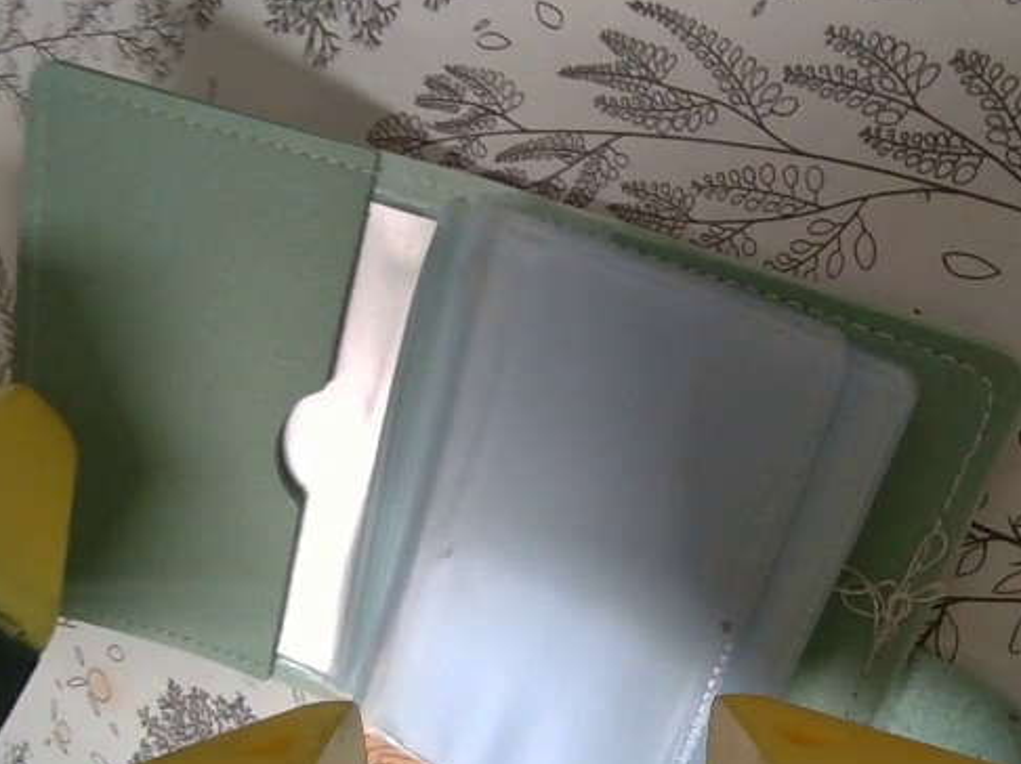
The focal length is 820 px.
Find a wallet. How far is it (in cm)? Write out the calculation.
Pixel: (196, 236)
Edge pixels: (369, 720), (540, 201)
Size in pixels = sqrt((540 - 369)**2 + (720 - 201)**2) = 546 px
Real size ~ 9.6 cm
Depth = focal length * real size / size in pixels = 820 * 9.6 / 546 = 14.4 cm
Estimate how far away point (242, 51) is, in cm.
15.6
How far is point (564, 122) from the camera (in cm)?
12.5
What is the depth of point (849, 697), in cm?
11.1
